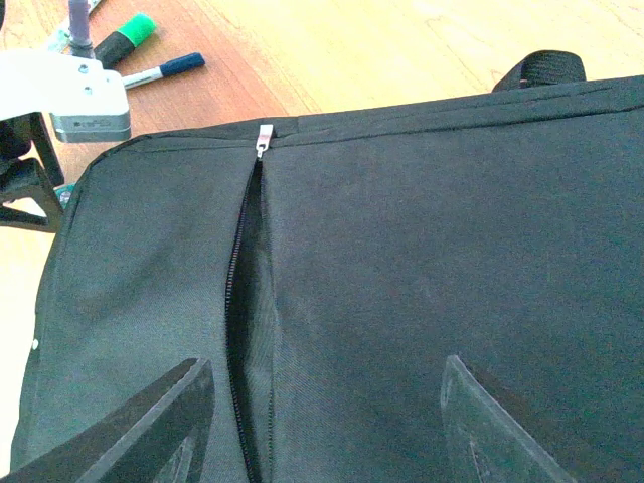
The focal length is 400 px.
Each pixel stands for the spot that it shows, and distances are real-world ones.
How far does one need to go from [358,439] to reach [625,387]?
0.11m

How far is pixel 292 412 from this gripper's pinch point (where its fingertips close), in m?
0.08

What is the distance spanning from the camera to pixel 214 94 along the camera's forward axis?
1.200ft

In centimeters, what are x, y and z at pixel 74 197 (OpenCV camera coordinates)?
(-14.5, -2.5, 22.8)

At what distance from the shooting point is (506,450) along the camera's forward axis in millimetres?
62

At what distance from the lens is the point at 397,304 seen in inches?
7.09

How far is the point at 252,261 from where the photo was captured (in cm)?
19.6

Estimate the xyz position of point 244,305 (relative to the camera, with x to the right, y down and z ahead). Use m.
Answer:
(-0.038, 0.031, 0.189)

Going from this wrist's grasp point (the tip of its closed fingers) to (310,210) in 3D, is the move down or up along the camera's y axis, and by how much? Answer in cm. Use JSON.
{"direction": "up", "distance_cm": 4.9}

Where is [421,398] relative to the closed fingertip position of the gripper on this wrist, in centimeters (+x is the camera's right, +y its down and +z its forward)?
(4.0, 3.2, 6.7)

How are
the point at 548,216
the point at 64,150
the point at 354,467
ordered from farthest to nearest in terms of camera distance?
the point at 64,150 > the point at 548,216 > the point at 354,467

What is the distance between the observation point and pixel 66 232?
216 millimetres

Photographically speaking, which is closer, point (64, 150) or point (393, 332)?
point (393, 332)

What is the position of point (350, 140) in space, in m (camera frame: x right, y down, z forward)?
(0.016, -0.059, 0.231)

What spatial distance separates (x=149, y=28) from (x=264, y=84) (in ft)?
0.44

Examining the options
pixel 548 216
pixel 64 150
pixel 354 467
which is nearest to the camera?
pixel 354 467

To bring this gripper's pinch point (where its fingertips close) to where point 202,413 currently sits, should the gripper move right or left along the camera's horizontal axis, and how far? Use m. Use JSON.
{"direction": "left", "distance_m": 0.028}

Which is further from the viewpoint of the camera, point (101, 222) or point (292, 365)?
point (101, 222)

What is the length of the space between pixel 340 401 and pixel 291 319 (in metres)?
0.04

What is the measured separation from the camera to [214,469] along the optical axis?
0.513 ft

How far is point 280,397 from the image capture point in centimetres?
16.3

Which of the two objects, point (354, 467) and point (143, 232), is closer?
point (354, 467)

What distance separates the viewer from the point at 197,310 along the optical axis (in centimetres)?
18.0

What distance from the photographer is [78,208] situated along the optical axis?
223 mm

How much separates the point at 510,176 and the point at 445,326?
0.09m

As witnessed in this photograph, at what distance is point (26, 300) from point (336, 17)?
1.244 ft

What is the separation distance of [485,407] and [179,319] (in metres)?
0.14
